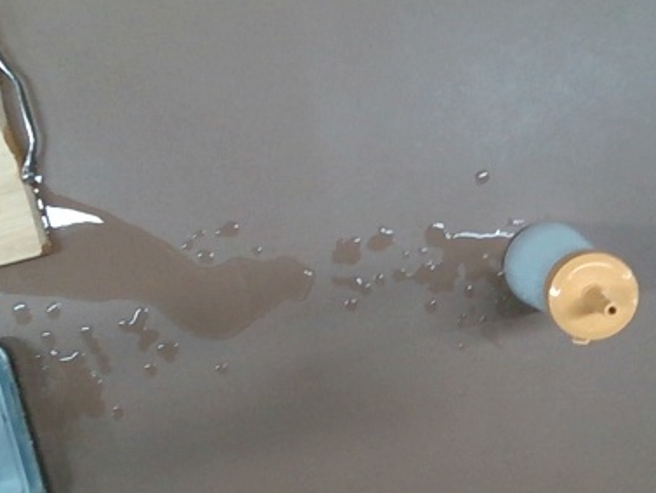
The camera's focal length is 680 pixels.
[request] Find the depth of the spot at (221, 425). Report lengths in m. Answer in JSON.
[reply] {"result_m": 0.601}
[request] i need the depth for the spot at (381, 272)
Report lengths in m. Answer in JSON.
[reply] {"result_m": 0.569}
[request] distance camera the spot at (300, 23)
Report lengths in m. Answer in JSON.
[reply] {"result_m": 0.558}
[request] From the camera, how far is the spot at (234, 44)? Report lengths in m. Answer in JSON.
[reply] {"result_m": 0.567}
